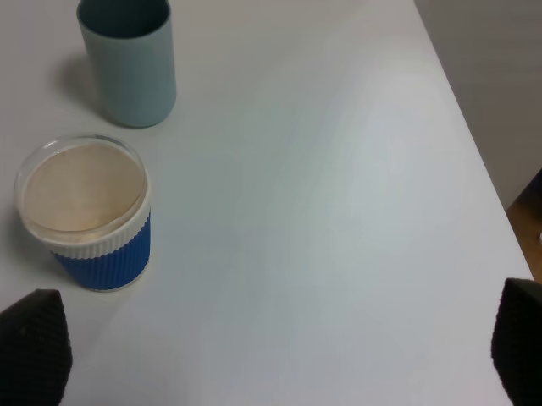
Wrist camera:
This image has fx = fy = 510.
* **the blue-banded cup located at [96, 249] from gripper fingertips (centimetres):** 20.0
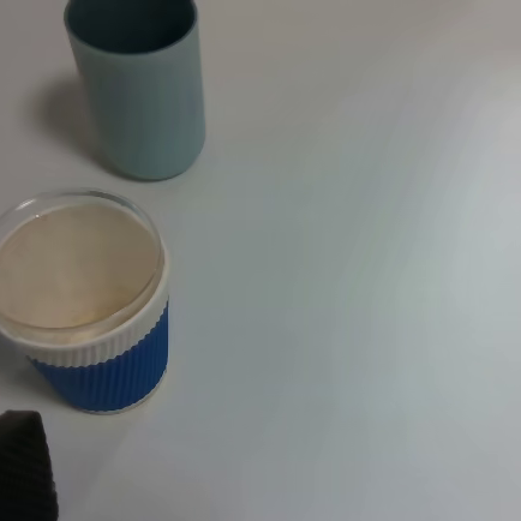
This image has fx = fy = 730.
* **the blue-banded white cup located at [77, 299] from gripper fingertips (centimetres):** 24.8
